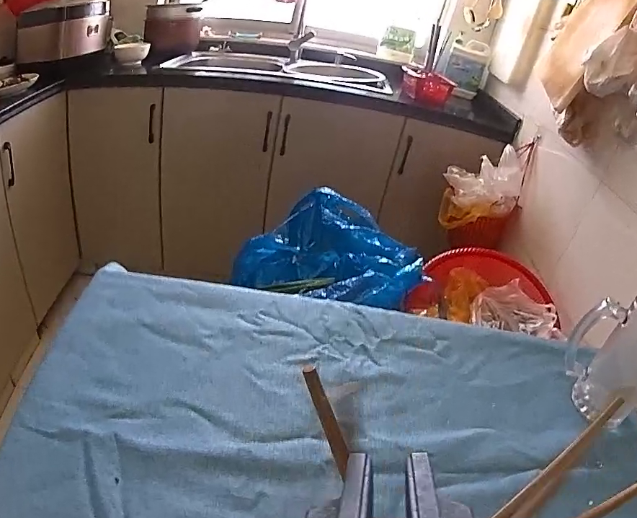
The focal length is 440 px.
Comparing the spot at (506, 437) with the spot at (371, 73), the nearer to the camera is the spot at (506, 437).
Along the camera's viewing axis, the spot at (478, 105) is 1.49 m out.
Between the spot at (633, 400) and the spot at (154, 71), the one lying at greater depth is the spot at (154, 71).
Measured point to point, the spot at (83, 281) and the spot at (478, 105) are 1.60 m apart.
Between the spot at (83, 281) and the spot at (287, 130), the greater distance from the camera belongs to the spot at (83, 281).
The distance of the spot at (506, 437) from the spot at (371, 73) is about 1.39 m.
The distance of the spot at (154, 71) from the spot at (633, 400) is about 1.43 m.
